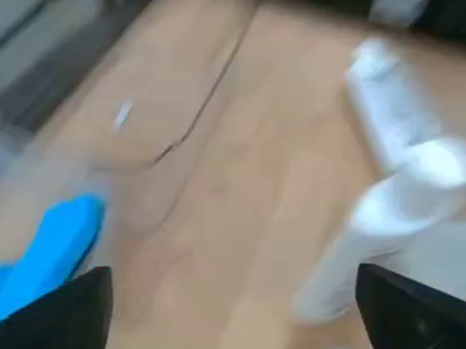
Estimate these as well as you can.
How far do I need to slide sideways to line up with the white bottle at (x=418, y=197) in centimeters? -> Right 9.2 cm
